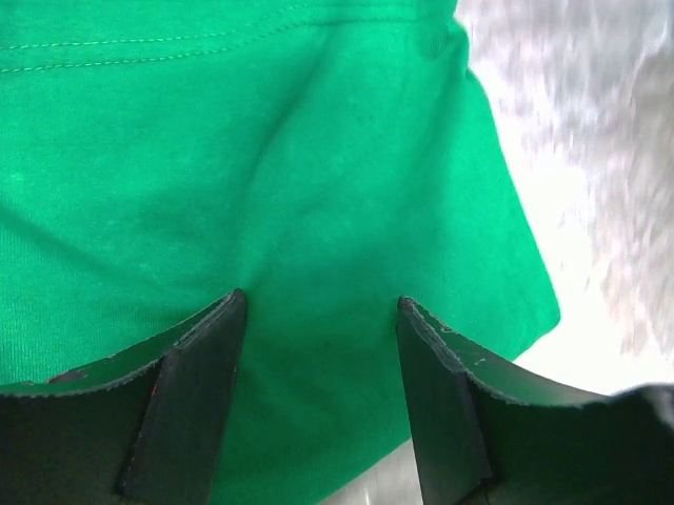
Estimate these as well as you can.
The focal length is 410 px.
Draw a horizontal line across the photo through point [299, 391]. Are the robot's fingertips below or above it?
Above.

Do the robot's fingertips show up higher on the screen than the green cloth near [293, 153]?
No.

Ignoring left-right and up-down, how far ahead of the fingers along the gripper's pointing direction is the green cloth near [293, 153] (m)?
0.056

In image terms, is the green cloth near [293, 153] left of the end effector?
Yes.

